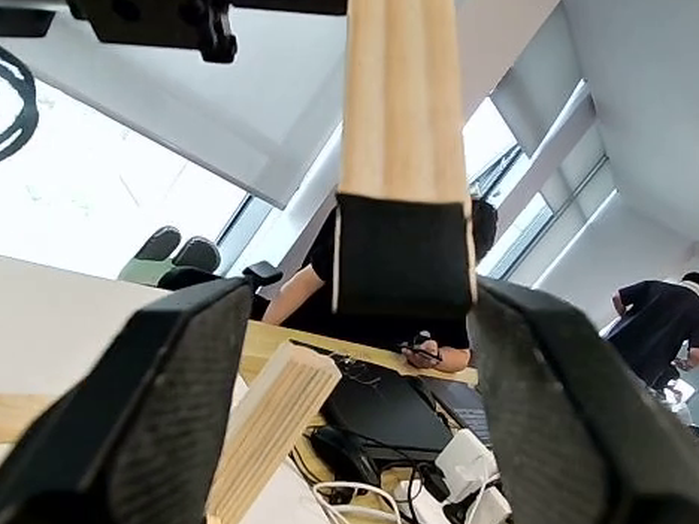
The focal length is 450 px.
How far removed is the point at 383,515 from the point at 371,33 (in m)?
0.600

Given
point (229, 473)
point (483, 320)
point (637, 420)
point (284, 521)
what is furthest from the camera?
point (284, 521)

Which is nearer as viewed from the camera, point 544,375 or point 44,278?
point 544,375

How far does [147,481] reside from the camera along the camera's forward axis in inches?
2.44

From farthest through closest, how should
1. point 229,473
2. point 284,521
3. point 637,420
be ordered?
point 284,521 > point 229,473 > point 637,420

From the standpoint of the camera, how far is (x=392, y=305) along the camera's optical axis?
0.090m

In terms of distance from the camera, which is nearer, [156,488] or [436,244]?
[156,488]

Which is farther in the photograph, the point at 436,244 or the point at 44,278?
the point at 44,278

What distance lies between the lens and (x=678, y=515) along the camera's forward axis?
1.84 inches

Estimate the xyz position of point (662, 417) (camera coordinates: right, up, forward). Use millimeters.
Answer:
(39, -19, 56)

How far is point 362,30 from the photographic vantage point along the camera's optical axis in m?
0.107

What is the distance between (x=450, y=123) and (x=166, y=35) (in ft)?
0.271

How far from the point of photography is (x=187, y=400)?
2.90 inches

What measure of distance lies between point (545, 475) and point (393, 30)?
97mm

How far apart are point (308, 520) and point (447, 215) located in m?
0.495

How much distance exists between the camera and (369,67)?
0.343ft

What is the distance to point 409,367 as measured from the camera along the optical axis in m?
1.237

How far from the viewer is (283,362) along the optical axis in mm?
242

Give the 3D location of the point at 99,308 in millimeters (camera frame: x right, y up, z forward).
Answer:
(-314, -58, 577)

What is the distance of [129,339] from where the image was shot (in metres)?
0.070

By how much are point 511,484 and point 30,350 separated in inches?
20.03

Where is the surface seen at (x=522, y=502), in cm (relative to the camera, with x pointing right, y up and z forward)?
(2.9, -4.1, 7.7)

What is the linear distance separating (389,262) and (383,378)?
893 mm
